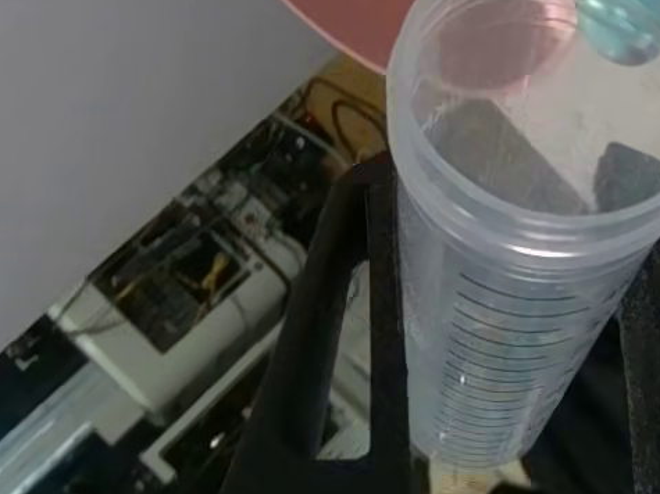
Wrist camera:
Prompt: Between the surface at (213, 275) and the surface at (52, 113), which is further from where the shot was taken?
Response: The surface at (213, 275) is farther.

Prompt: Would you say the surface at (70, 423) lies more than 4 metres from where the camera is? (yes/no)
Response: no

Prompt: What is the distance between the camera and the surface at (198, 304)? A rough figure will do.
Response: I'd say 2.7 metres.

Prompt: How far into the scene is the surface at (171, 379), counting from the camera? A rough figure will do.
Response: 2.7 metres, roughly.

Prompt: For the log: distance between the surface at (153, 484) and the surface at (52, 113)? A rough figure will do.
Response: Close to 2.5 metres.

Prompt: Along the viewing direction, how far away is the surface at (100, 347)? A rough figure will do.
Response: Depth: 2.7 metres.

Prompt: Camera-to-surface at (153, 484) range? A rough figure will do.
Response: 2.9 metres.

